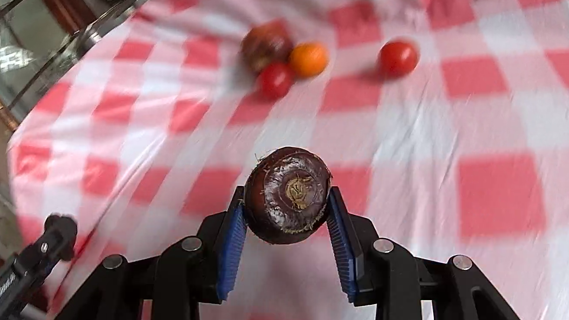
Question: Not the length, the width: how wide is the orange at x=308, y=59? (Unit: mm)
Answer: Around 42 mm across.

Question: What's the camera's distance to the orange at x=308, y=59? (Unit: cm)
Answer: I'd say 26.5 cm.

